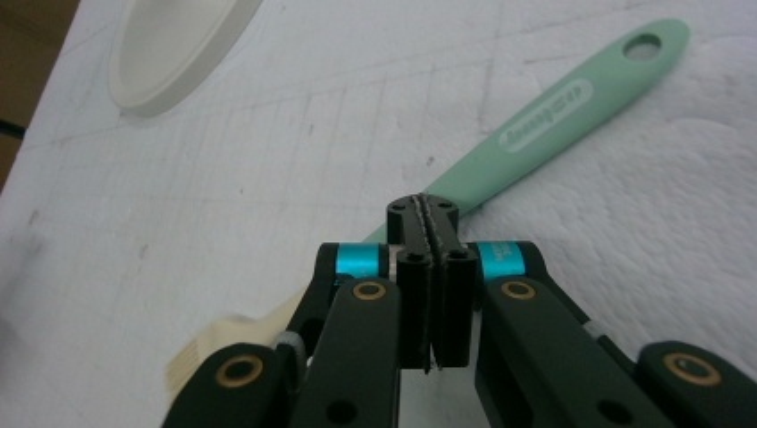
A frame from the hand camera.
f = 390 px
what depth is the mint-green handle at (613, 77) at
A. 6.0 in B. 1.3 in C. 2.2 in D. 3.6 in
D. 3.6 in
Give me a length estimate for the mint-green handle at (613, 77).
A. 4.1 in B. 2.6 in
B. 2.6 in
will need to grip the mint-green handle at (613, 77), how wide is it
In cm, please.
1.4 cm
